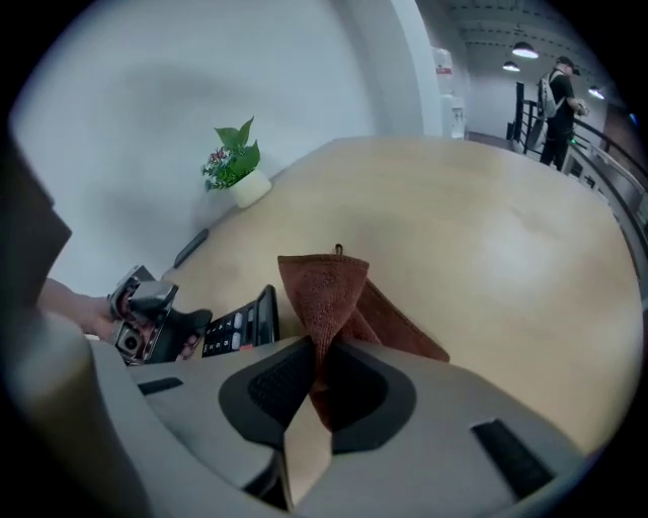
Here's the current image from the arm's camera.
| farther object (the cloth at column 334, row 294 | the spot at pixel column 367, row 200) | The spot at pixel column 367, row 200. |
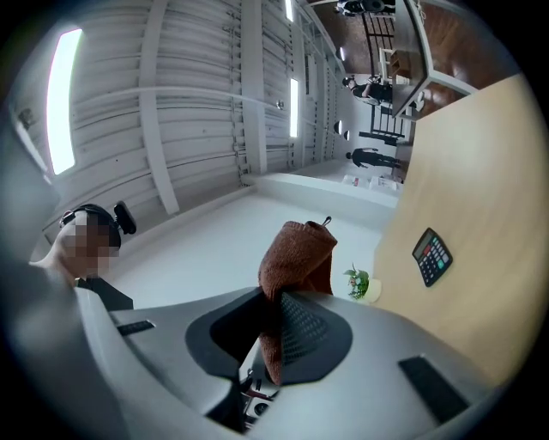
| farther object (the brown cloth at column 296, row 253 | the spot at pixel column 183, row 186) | The spot at pixel column 183, row 186. |
